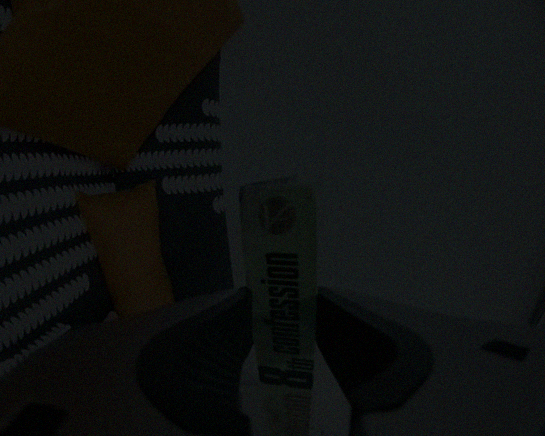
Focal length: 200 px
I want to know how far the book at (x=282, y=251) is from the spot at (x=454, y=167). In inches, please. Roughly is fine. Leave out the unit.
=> 31
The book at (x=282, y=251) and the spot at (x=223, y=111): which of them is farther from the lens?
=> spot at (x=223, y=111)
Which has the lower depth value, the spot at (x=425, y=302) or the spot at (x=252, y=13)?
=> spot at (x=252, y=13)
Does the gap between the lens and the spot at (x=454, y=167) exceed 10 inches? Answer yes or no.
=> Yes
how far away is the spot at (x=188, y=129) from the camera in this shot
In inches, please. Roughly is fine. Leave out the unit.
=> 18
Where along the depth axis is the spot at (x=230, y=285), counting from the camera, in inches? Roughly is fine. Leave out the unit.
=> 26
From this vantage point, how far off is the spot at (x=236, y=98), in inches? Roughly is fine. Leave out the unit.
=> 20
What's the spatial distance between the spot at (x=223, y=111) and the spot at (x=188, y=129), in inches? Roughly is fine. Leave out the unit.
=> 5
